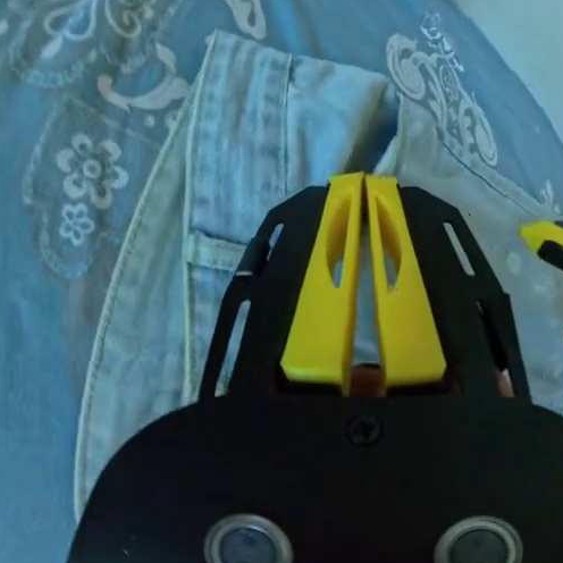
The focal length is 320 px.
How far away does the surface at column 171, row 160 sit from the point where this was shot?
0.157m
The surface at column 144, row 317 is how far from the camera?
0.148m
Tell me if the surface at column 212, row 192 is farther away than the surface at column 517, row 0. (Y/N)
N
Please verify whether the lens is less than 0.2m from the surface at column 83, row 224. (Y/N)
Y
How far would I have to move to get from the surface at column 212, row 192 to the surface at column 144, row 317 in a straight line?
0.071m
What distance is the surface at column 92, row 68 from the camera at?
0.133m
